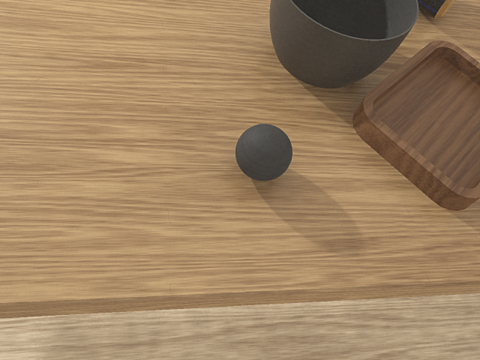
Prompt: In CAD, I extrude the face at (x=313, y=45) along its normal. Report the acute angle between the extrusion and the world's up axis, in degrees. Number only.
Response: 86

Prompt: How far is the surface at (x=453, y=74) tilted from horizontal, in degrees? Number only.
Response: 0

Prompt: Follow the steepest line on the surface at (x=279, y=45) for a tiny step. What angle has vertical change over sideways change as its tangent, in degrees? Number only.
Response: 72

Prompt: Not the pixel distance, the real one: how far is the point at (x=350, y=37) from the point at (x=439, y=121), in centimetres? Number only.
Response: 13

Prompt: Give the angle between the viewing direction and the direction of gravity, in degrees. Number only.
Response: 32

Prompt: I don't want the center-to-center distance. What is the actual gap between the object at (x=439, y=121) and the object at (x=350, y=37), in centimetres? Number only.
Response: 1

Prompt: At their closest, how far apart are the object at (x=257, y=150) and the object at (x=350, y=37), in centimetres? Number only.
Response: 7

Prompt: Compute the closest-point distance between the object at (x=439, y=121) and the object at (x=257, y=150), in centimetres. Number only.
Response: 8

